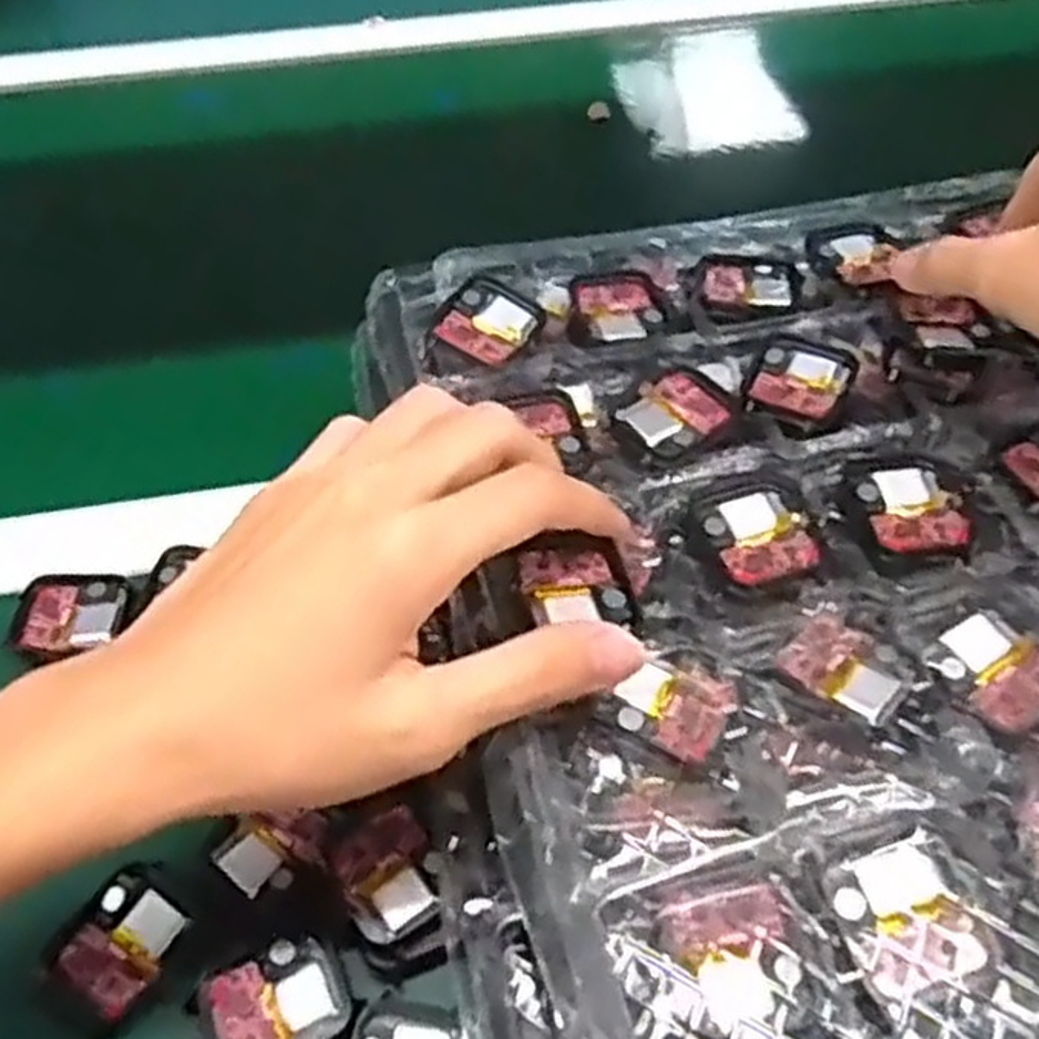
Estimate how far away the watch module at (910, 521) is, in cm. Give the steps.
Endpoints: (851, 510), (971, 511)
Physical size ~ 4.1 cm
Apparent size = sqrt((971 - 851)**2 + (511 - 510)**2) = 120 px
Focal length ~ 1130 px
Distance = focal length * physical size / apparent size = 1130 * 4.1 / 120 = 38.6 cm
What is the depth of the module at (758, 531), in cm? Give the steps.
Endpoints: (706, 551), (810, 521)
Physical size ~ 3.6 cm
Apparent size = sqrt((810 - 706)**2 + (551 - 521)**2) = 108 px
Distance = focal length * physical size / apparent size = 1130 * 3.6 / 108 = 37.7 cm
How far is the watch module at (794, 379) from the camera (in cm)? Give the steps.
Endpoints: (754, 364), (846, 400)
Physical size ~ 3.7 cm
Apparent size = sqrt((846 - 754)**2 + (400 - 364)**2) = 99 px
Distance = focal length * physical size / apparent size = 1130 * 3.7 / 99 = 42.2 cm
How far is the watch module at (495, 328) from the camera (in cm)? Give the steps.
Endpoints: (447, 300), (531, 344)
Physical size ~ 3.8 cm
Apparent size = sqrt((531 - 447)**2 + (344 - 300)**2) = 95 px
Distance = focal length * physical size / apparent size = 1130 * 3.8 / 95 = 45.2 cm
